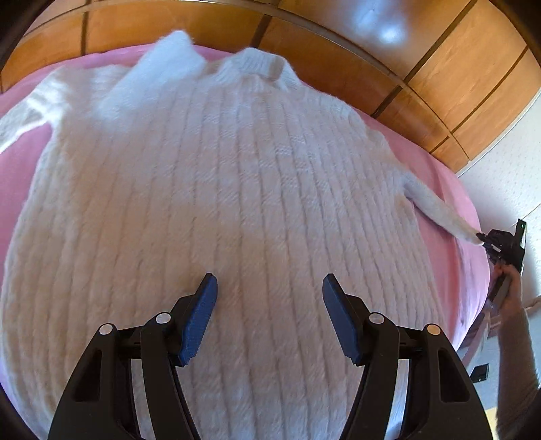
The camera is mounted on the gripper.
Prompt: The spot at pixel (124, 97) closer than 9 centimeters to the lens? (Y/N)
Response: N

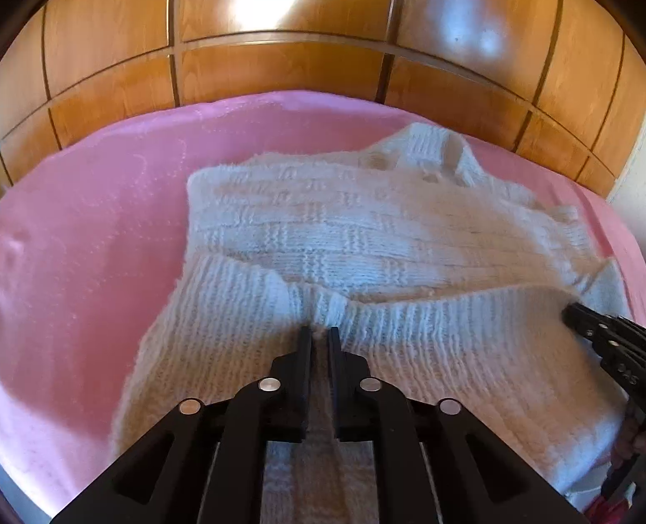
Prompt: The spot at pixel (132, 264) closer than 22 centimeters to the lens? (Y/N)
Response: Y

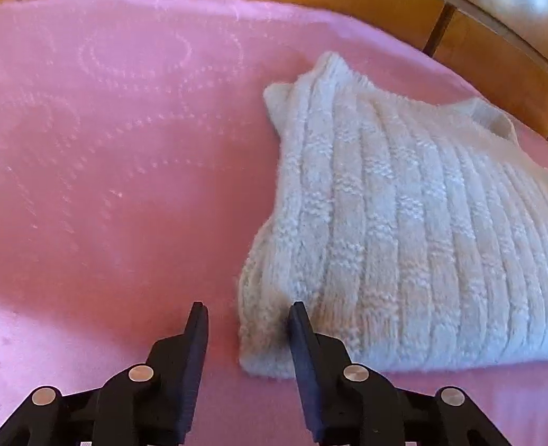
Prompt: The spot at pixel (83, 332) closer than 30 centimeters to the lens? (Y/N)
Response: Y

